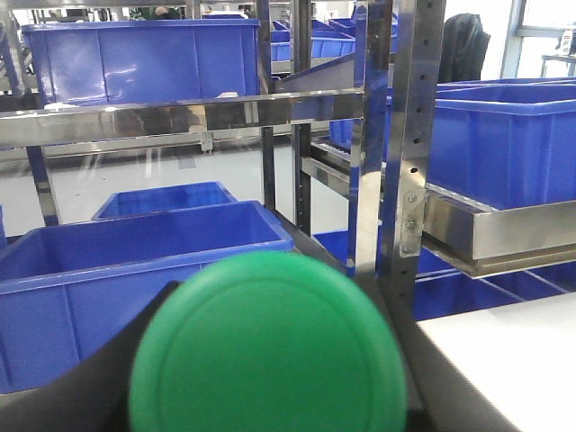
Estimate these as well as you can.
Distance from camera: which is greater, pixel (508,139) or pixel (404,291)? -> pixel (404,291)
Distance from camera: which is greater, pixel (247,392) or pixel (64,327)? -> pixel (64,327)
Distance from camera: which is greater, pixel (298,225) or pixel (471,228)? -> pixel (298,225)
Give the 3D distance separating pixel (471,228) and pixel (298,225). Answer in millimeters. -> 827 millimeters
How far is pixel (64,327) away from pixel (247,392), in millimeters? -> 658 millimeters
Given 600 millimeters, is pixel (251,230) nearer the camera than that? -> no
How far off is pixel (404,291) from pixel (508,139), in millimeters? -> 321 millimeters
